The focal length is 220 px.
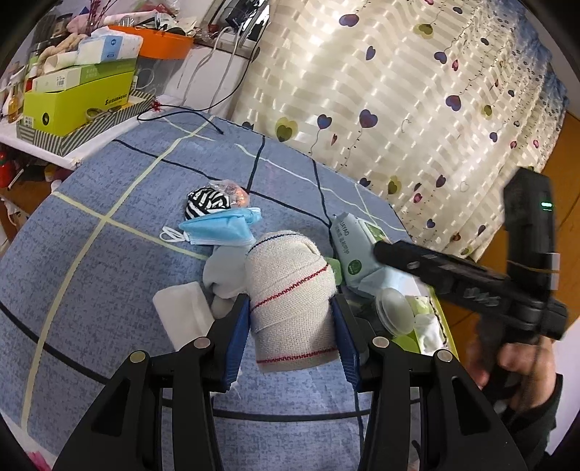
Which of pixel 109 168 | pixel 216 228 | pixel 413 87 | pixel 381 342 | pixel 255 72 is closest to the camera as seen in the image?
pixel 381 342

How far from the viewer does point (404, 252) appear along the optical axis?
0.491ft

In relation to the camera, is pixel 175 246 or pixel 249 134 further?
pixel 249 134

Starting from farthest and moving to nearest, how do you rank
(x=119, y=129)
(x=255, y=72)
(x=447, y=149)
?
(x=447, y=149)
(x=255, y=72)
(x=119, y=129)

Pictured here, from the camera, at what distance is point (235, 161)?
0.409 metres

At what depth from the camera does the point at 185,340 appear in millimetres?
153

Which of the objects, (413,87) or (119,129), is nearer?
(119,129)

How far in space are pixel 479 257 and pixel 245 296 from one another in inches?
49.63

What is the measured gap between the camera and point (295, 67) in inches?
18.85

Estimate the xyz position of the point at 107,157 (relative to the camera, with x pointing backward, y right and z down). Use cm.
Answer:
(-24.2, -28.2, -13.4)

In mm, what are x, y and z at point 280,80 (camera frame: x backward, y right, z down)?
(-505, -21, -456)

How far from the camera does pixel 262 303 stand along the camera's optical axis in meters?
0.105

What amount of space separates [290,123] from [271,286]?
23.76 inches

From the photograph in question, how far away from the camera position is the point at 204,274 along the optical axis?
202 mm

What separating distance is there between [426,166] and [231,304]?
2.688 feet

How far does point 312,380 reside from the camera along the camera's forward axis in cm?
19.9

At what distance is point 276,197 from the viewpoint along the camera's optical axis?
390 mm

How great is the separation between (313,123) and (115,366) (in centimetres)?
67.5

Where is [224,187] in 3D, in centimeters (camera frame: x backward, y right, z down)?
(-28.3, -8.4, -7.3)

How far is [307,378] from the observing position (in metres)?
0.199

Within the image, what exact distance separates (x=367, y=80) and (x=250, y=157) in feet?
1.492

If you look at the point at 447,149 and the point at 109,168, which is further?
the point at 447,149

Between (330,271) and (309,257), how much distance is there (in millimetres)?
15
